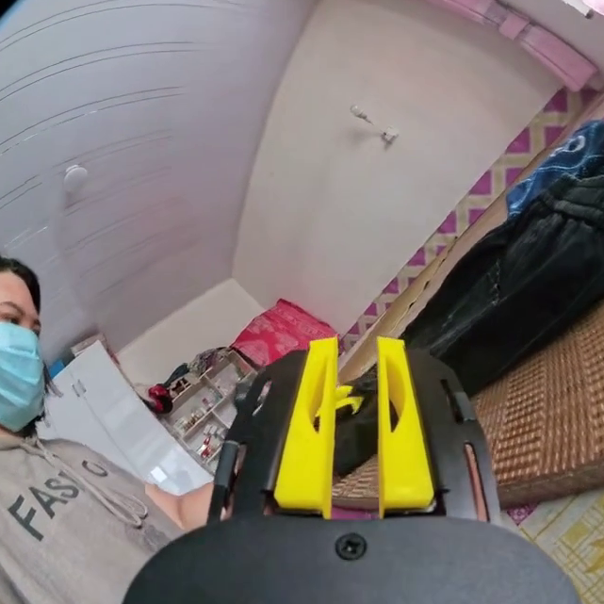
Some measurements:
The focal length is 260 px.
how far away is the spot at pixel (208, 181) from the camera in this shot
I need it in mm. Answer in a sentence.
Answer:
The z-distance from the camera to the spot at pixel (208, 181) is 4598 millimetres.
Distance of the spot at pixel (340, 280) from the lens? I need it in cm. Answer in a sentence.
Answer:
Measured from the camera, the spot at pixel (340, 280) is 494.1 centimetres away.
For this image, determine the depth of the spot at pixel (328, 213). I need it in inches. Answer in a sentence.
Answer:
From the viewpoint of this photo, the spot at pixel (328, 213) is 175.4 inches away.
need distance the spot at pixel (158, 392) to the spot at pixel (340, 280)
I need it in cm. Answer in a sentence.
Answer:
The spot at pixel (340, 280) lies at a distance from the spot at pixel (158, 392) of about 396.8 centimetres.
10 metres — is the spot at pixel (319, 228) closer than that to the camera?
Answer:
yes
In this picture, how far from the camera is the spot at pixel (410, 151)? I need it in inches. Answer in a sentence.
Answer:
Looking through the camera, the spot at pixel (410, 151) is about 125.4 inches away.
